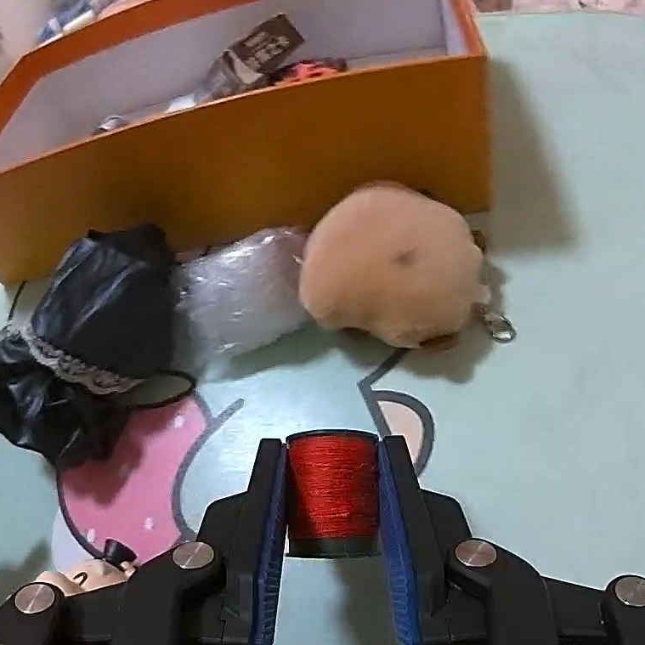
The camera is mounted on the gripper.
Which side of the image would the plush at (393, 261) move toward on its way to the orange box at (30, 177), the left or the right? left
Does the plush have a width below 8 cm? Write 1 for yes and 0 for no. 1
